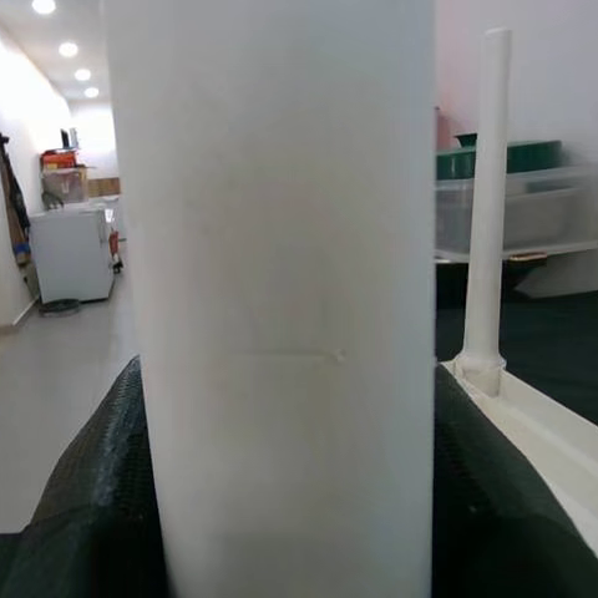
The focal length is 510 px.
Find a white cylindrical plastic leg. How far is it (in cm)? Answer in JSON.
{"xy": [479, 364], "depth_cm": 63.8}
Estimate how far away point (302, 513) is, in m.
0.059
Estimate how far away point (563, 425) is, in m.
0.496
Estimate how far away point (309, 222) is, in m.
0.070
